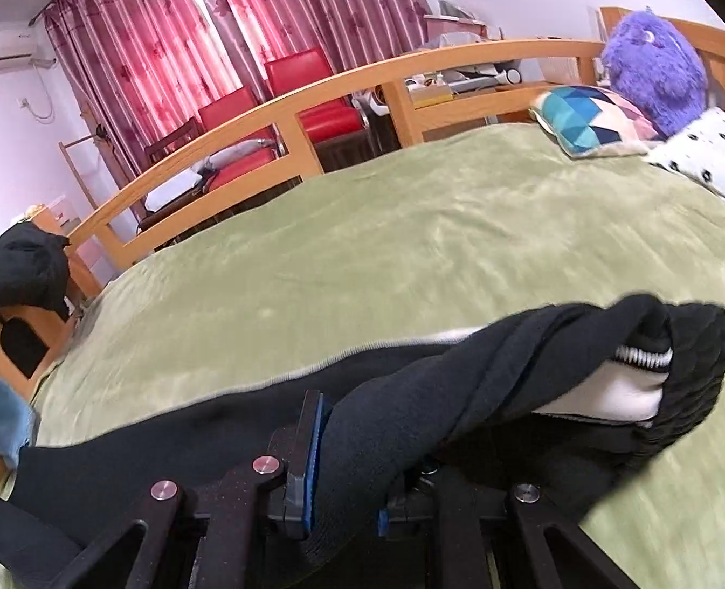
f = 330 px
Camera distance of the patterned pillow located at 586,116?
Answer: 56.1cm
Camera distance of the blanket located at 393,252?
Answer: 49.5cm
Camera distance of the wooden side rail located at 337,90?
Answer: 70.4cm
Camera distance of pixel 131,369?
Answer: 50.4cm
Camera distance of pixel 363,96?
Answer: 151.1cm
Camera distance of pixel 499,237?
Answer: 44.7cm
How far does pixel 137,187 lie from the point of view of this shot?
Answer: 74.1cm
